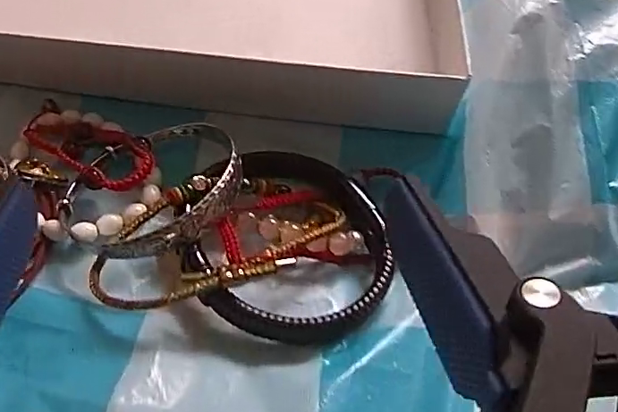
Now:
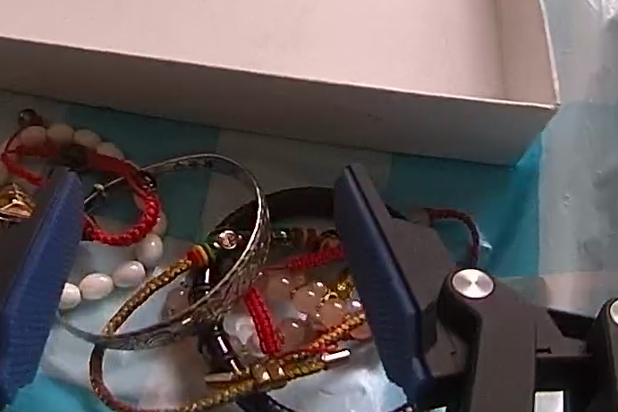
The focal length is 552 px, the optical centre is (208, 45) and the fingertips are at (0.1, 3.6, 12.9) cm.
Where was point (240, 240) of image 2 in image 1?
[209, 183]
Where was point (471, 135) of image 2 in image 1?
[405, 104]
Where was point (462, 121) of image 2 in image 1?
[397, 92]
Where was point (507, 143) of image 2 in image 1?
[433, 109]
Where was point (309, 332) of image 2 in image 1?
[266, 245]
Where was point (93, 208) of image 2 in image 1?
[102, 166]
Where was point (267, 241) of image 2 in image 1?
[234, 186]
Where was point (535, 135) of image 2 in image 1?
[457, 104]
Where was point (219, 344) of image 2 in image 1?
[197, 257]
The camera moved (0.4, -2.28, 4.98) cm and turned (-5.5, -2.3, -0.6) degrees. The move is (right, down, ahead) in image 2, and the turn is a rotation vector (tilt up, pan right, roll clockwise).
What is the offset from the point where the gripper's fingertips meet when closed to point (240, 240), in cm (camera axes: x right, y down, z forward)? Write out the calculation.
In image 1: (209, 183)
Lens distortion: small
Corrected for the turn = (209, 183) rotated by (5.5, 2.3, 0.6) degrees = (230, 128)
Parallax in y = 128 - 240 = -112 px
Pixels from centre = 128 - 45 = 83 px
Depth = (focal length × move down - pixels from centre × move ahead) / parallax = (552 × (-2.28) - 83 × 4.98) / (-112) = (-1258.56 - 413.34) / (-112) = -1671.9 / (-112) = 14.9 cm
Right of the camera ≈ 0.9 cm
Down from the camera ≈ 5.5 cm
From the fingertips = (right, down, depth) - fingertips = (0.9, 5.5, 14.9) - (0.1, 3.6, 12.9) = (0.8, 1.9, 2.0) cm
Would closing now pinch that exact spot? no
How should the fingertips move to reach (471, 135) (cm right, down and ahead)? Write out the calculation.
In image 1: (405, 104)
Lens distortion: large, but it has little effect on this depth
Corrected for the turn = (405, 104) rotated by (5.5, 2.3, 0.6) degrees = (429, 53)
Parallax in y = 53 - 135 = -82 px
Pixels from centre = 53 - 45 = 8 px
Depth = (focal length × move down - pixels from centre × move ahead) / parallax = (552 × (-2.28) - 8 × 4.98) / (-82) = (-1258.56 - 39.84) / (-82) = -1298.4 / (-82) = 15.8 cm
Right of the camera ≈ 8.2 cm
Down from the camera ≈ 2.9 cm
From the fingertips = (right, down, depth) - fingertips = (8.2, 2.9, 15.8) - (0.1, 3.6, 12.9) = (8.1, -0.7, 2.9) cm
Would closing now pinch that exact spot? no
